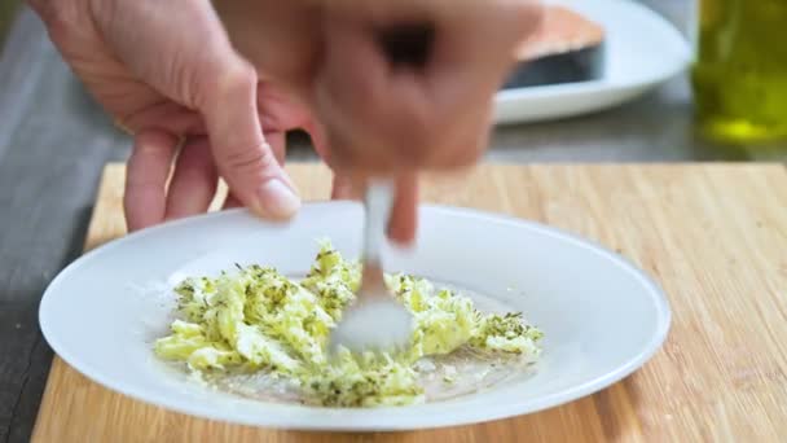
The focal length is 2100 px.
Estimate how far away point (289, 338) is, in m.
0.90
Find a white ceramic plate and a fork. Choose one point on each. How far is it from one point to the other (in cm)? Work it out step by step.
White ceramic plate: at (449, 249), depth ≈ 101.2 cm
Fork: at (373, 292), depth ≈ 88.5 cm
Difference in the image plane ≈ 3.9 cm
Depth difference = 101.2 - 88.5 = 12.7 cm
Total distance = sqrt(difference in the image plane^2 + depth difference^2) = sqrt(3.9^2 + 12.7^2) = 13.3 cm
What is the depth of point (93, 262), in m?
0.96
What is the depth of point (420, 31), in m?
0.66
